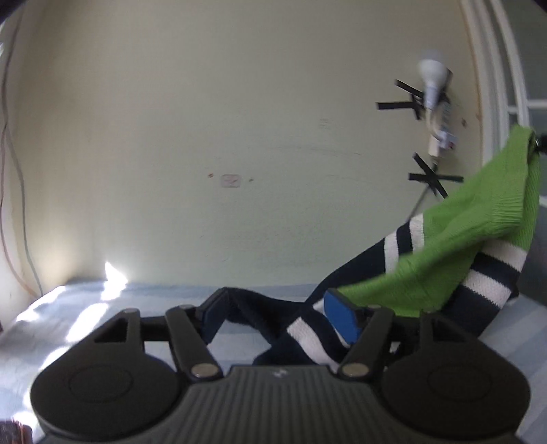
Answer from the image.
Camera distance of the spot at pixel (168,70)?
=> 393 mm.
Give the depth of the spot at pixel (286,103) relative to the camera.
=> 468 mm.
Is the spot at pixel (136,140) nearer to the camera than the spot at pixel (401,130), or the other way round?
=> The spot at pixel (136,140).
